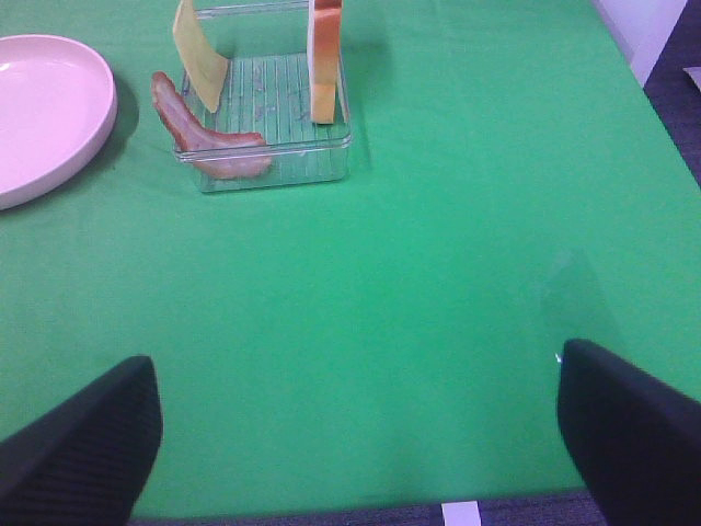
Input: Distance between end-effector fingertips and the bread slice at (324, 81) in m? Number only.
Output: 0.362
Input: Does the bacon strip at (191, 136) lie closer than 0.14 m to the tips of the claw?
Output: no
